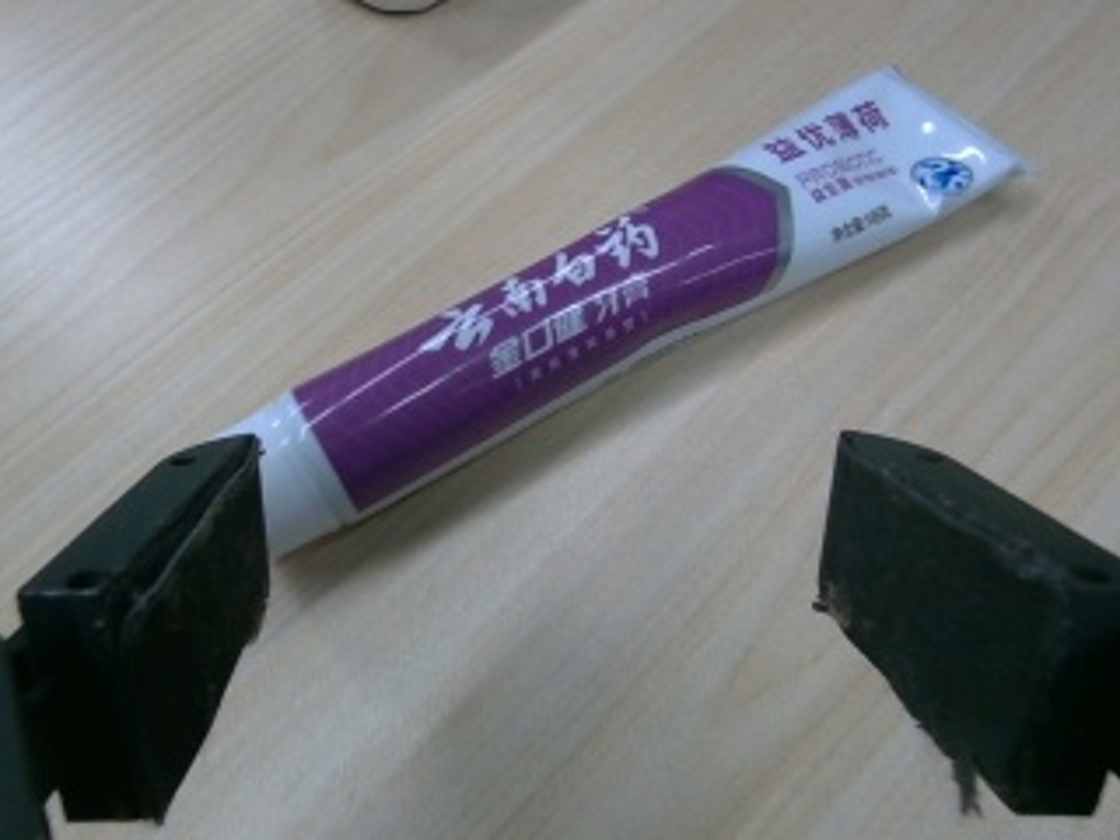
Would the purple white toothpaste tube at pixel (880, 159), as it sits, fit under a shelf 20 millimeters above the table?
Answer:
no
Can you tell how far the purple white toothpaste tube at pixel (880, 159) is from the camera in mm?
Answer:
about 177 millimeters
